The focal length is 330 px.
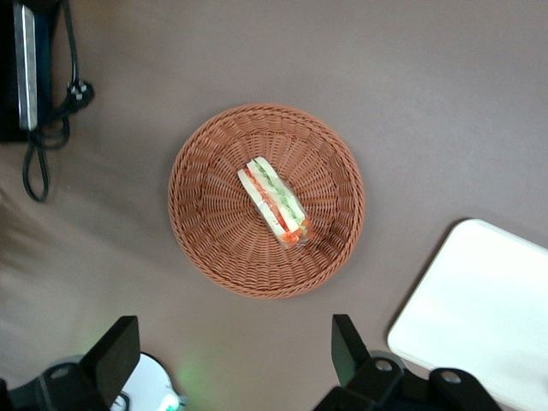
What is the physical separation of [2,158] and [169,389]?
0.521 m

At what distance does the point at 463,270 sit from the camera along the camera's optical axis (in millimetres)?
532

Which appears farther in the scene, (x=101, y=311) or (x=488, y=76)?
(x=101, y=311)

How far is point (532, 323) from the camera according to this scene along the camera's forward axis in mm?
541

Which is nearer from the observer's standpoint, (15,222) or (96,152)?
(96,152)

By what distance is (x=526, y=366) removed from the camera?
0.560 meters

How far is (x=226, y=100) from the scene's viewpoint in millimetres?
516

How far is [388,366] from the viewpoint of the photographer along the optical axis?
10.3cm

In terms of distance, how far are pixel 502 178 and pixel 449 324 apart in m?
0.253

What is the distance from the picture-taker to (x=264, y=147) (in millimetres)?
513

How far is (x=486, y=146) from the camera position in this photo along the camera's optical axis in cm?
48.9

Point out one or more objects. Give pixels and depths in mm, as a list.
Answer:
- sandwich (274, 201): 442 mm
- tray (479, 309): 545 mm
- basket (215, 248): 549 mm

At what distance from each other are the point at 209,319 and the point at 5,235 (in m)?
0.413

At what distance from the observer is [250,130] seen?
50.4 centimetres

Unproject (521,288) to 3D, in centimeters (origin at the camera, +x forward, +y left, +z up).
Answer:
(52.9, -39.3, -12.6)

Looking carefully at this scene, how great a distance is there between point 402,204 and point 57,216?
0.597 metres

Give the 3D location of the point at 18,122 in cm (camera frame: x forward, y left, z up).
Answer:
(49.8, 38.9, 13.2)

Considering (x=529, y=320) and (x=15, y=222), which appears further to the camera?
(x=15, y=222)
